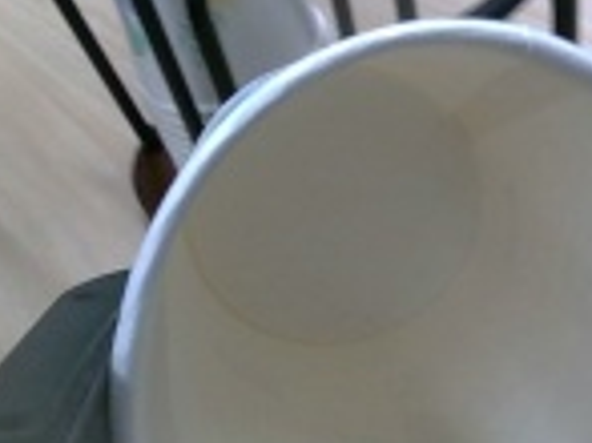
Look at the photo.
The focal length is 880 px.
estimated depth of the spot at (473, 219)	5.4 in
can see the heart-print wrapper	0
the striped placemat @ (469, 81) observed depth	Not in frame
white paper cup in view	1
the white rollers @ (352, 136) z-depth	No white rollers in view
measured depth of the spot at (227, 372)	5.1 in
